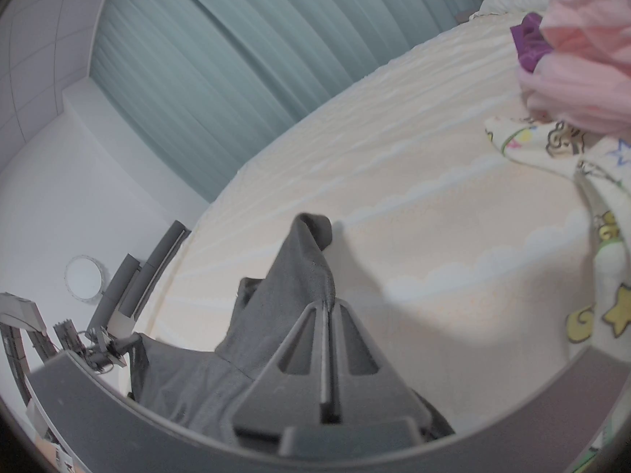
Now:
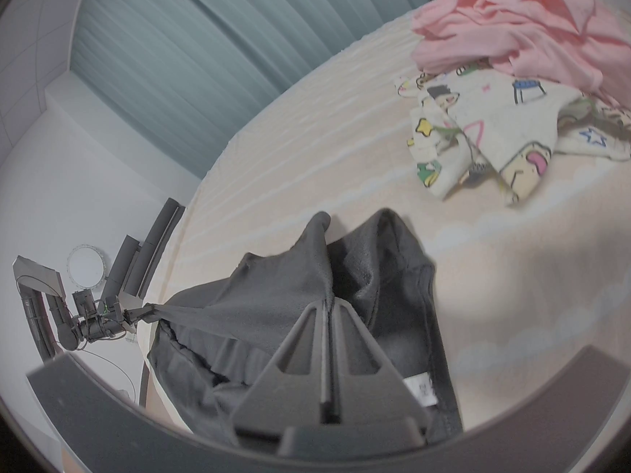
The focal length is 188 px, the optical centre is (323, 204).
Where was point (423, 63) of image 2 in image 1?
[578, 104]
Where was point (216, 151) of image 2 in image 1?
[227, 177]
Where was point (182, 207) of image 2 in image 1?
[188, 232]
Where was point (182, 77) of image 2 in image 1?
[196, 98]
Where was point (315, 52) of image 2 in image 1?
[335, 79]
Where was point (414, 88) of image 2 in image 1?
[539, 149]
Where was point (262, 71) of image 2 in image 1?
[277, 97]
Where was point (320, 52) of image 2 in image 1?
[340, 78]
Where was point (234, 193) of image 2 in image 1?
[219, 261]
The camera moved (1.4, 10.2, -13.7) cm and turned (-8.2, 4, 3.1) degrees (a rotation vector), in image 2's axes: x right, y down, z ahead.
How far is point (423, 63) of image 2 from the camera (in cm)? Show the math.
Same point in image 1: (578, 104)
Lens distortion: too large to triangulate
Estimated depth: about 18.0 cm
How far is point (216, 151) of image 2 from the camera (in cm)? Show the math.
Same point in image 1: (227, 177)
Lens distortion: too large to triangulate
Estimated depth: about 188.6 cm
